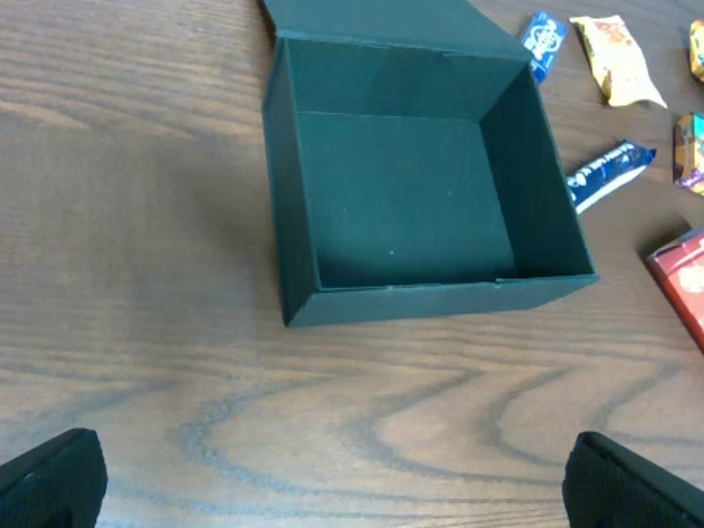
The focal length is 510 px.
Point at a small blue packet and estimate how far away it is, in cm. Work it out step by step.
Pixel: (546, 31)
Endpoints: (522, 37), (555, 54)
Size in pixels = √((555 - 522)² + (54 - 37)²) = 37 px
Real size ≈ 3.7 cm
Distance from the camera = focal length × real size / size in pixels = 510 × 3.7 / 37 = 51.0 cm
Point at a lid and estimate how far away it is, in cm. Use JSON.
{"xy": [417, 24], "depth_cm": 39.0}
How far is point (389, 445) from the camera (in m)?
0.343
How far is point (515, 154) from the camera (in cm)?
41.1
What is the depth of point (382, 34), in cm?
35.8
